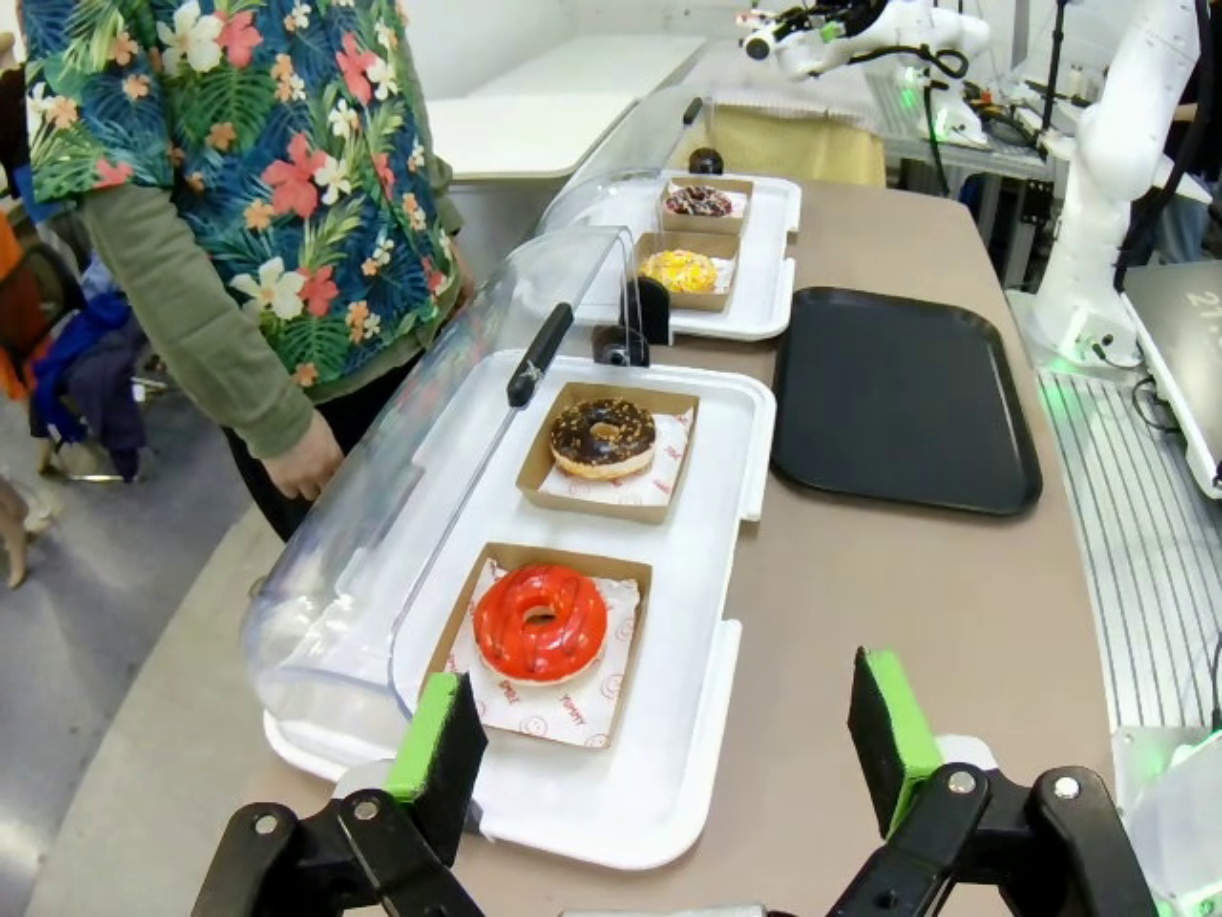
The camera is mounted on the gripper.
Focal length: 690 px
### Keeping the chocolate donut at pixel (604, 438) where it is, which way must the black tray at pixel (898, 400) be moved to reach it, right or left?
Left.

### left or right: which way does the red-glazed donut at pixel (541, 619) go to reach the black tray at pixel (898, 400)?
Right.

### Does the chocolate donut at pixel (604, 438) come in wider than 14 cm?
No.

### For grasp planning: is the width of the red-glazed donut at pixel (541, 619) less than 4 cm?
No.

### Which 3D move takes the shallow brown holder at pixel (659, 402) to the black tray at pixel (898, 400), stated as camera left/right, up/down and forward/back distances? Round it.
24 cm to the right, 1 cm up, 1 cm forward.

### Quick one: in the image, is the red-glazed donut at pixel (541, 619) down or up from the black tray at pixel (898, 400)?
Down.

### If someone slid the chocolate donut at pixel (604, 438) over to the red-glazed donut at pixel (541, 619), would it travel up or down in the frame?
Down.

